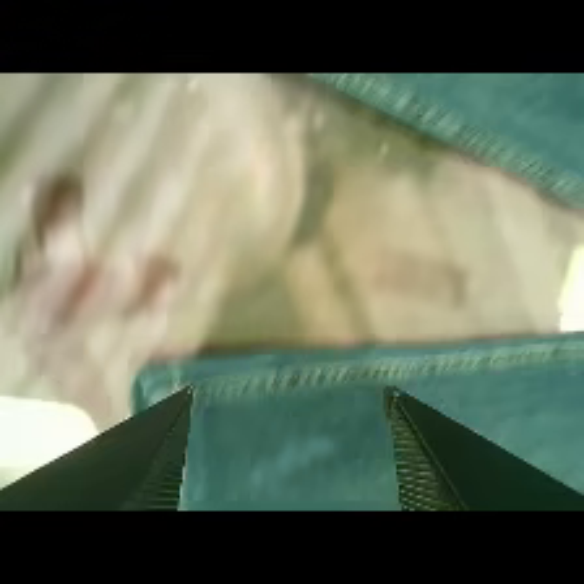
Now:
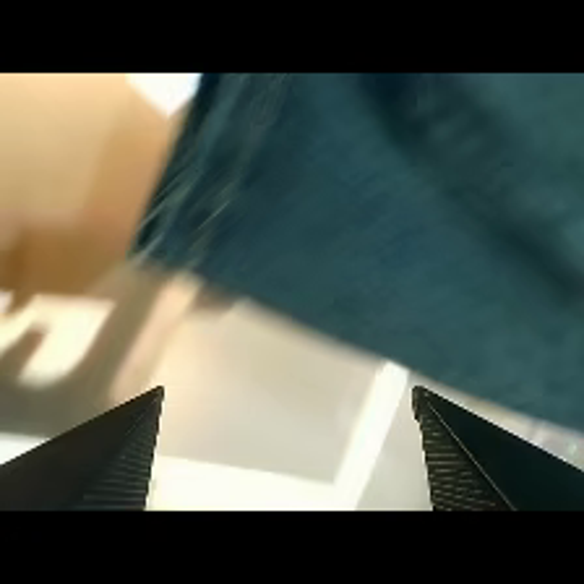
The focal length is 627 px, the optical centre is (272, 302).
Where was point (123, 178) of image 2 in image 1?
out of view
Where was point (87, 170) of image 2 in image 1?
out of view
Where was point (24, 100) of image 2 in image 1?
out of view
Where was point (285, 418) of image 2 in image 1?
[393, 164]
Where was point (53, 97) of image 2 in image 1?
out of view
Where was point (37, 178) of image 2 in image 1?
out of view
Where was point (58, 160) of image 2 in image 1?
out of view
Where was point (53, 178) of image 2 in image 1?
out of view
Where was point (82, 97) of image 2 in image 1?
out of view
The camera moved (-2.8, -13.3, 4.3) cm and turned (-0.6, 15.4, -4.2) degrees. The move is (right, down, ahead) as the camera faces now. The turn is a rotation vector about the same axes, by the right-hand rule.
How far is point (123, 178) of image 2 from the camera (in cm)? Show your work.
Same point in image 1: out of view, so can't triangulate
Depth by eye ≈ 24.4 cm
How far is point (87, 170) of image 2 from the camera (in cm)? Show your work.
Same point in image 1: out of view, so can't triangulate
Depth by eye ≈ 23.7 cm
